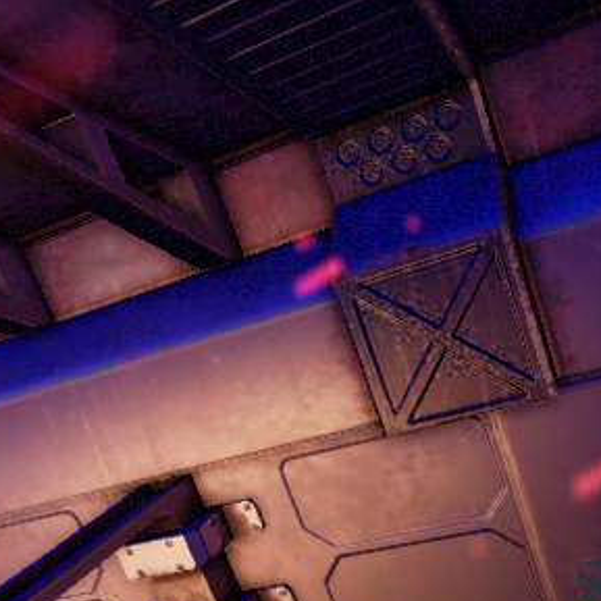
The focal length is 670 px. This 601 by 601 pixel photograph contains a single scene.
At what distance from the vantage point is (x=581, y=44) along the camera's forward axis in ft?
4.66

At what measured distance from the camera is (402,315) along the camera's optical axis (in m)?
1.44

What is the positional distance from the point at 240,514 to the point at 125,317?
2.09 feet

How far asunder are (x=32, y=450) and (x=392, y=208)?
1.29 meters

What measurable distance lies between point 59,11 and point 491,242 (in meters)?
0.85

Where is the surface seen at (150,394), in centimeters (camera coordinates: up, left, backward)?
(-26, 38, -188)

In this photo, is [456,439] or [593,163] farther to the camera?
[456,439]

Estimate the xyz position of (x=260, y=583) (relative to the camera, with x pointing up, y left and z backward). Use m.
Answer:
(-0.81, 0.10, -1.89)

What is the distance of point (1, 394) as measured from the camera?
6.93 feet

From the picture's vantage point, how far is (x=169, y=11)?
3.73 feet

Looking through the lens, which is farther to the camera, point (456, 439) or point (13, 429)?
point (13, 429)

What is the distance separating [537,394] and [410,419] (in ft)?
0.97

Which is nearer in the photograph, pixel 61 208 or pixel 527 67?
pixel 527 67

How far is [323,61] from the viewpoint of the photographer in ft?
4.32

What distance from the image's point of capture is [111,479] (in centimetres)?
200

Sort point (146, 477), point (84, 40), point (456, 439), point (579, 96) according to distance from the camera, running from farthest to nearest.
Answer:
point (146, 477), point (456, 439), point (579, 96), point (84, 40)

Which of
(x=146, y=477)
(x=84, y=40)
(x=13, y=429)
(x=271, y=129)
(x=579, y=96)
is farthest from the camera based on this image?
(x=13, y=429)

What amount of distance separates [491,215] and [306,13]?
0.51m

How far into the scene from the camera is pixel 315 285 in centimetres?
165

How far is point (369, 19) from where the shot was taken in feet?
3.97

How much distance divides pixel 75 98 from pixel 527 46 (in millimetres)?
955

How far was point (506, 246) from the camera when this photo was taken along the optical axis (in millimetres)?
1321

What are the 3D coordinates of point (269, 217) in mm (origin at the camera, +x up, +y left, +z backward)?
(209, 61, -1820)
